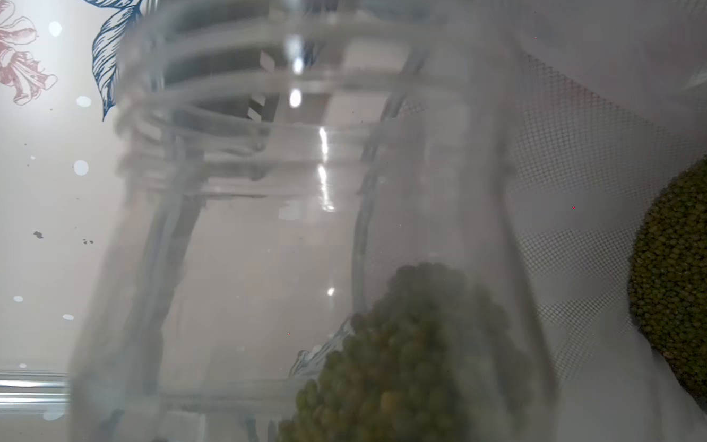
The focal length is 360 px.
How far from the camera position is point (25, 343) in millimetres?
416

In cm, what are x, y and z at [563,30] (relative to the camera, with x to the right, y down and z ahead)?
(9.4, -8.1, 19.1)

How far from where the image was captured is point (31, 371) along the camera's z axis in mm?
432

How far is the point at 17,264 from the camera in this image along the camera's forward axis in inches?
14.87

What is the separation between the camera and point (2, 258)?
368 millimetres

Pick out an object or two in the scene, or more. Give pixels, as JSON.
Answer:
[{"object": "lidless clear jar", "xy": [308, 270]}]

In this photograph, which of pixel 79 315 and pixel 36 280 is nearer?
pixel 36 280

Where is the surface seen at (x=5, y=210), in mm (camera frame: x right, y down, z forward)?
(-402, -13, 353)

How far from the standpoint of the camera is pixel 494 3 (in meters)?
0.19

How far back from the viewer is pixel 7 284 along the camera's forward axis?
0.38 meters

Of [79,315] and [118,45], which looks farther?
[79,315]

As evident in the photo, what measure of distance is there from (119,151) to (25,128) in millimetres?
93

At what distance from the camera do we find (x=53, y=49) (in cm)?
32.2

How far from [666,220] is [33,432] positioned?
0.72m

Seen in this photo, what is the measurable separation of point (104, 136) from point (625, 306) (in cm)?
52.0

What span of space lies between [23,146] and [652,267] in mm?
595

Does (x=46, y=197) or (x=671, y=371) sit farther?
(x=46, y=197)

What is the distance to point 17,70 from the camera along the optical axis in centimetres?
31.6
